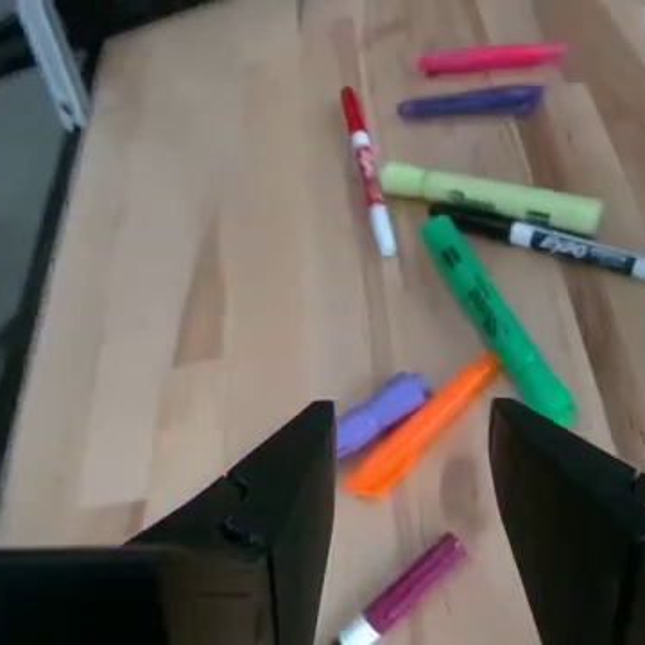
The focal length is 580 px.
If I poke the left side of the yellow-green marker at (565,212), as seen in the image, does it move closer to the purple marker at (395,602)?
No.
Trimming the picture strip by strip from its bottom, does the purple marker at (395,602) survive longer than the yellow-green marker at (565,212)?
No.
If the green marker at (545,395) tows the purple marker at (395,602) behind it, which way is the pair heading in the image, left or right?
Right.
